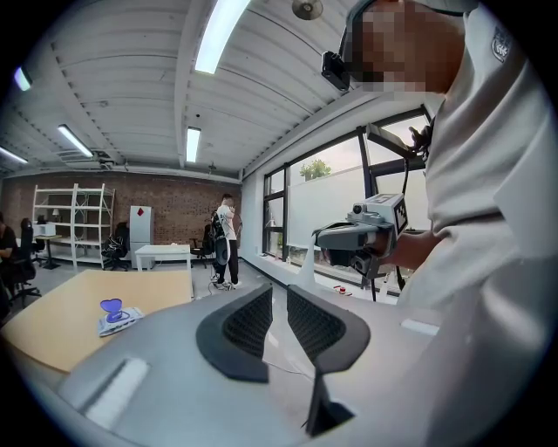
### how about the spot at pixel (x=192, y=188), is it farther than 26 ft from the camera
no

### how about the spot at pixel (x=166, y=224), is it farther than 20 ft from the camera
no

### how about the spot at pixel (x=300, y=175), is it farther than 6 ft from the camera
yes

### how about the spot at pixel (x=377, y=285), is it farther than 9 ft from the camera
no

